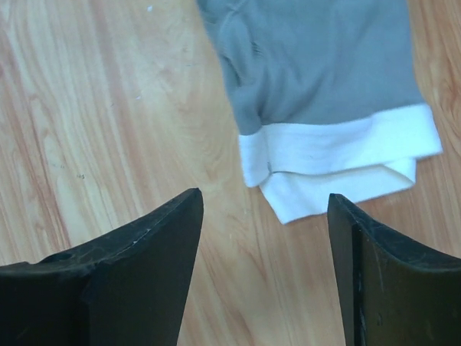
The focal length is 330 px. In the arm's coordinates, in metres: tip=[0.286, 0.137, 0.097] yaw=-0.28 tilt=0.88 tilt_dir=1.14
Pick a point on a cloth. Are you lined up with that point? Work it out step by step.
Cloth: at (310, 35)
Where the gripper would land, going straight down: (252, 188)
Error right in the picture: about 0.039 m
Error up in the picture: about 0.100 m
Picture right, in the arm's axes = (cos(yaw), sin(yaw)) = (cos(-0.28), sin(-0.28)) = (0.961, -0.276)
Picture up, in the arm's axes = (-sin(yaw), cos(yaw)) = (0.276, 0.961)
Move = error right * picture right + error up * picture up = 0.039 * (0.961, -0.276) + 0.100 * (0.276, 0.961) = (0.065, 0.085) m
Goal = tip + move = (0.286, 0.137) + (0.065, 0.085) = (0.351, 0.222) m
Length of the move = sqrt(0.065^2 + 0.085^2) = 0.107 m
Lined up (within 0.02 m)? 0.107 >= 0.02, so no
